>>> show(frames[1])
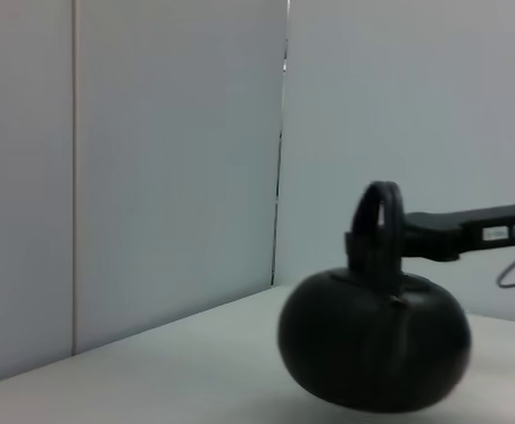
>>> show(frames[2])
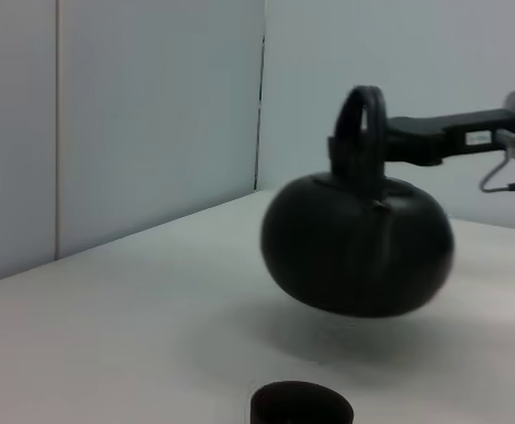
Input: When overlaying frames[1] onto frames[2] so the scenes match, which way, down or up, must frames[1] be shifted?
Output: Up.
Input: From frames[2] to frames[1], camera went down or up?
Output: Up.
